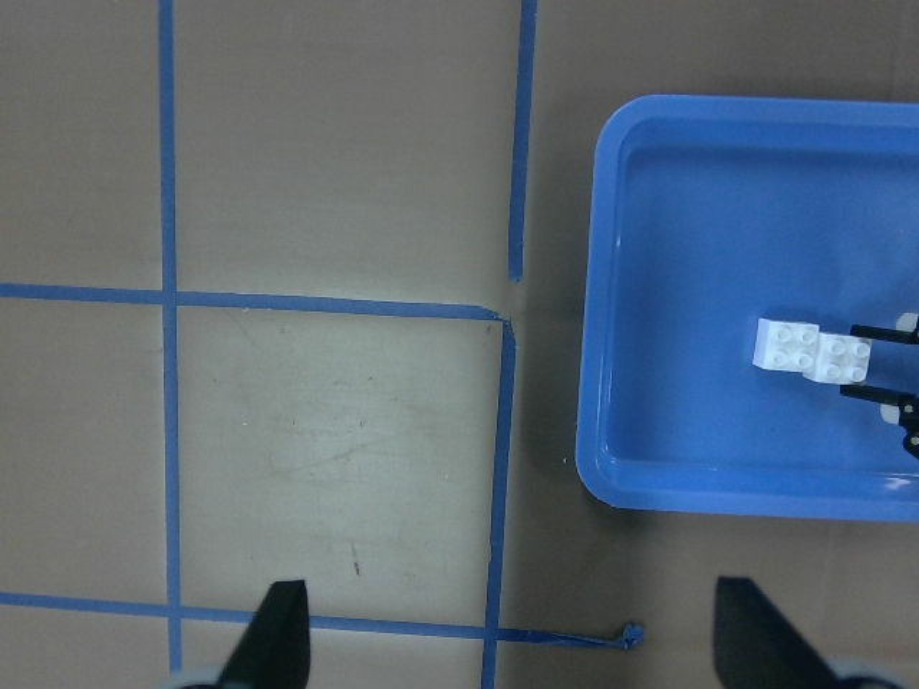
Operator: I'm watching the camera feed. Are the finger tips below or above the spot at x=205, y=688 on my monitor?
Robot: In the camera image, the finger tips are above the spot at x=205, y=688.
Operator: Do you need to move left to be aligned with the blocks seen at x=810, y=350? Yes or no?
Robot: No.
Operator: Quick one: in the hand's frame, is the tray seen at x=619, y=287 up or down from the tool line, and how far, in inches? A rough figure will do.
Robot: Go 3 in up.
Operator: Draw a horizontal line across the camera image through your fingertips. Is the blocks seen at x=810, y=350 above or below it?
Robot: In the camera image, the blocks seen at x=810, y=350 is above the fingertips.
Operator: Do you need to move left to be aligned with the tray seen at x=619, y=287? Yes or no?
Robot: No.
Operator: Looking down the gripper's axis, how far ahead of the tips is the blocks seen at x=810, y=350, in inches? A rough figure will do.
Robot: That'd be 11 in.
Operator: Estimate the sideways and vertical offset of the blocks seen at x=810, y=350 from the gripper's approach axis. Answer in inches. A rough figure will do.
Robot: Move 8 in right and 1 in up.
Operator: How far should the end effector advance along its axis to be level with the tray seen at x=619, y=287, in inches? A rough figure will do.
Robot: Roughly 12 in ahead of the tips.
